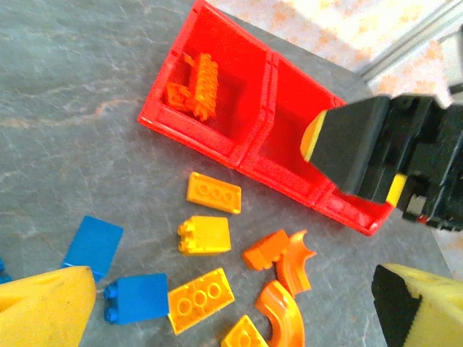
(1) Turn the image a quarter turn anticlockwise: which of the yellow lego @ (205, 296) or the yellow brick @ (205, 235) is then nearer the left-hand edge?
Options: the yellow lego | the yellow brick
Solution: the yellow brick
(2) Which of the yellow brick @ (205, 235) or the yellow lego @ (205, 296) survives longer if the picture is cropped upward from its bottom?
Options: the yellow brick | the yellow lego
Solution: the yellow brick
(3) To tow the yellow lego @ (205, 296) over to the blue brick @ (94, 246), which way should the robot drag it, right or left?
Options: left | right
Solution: left
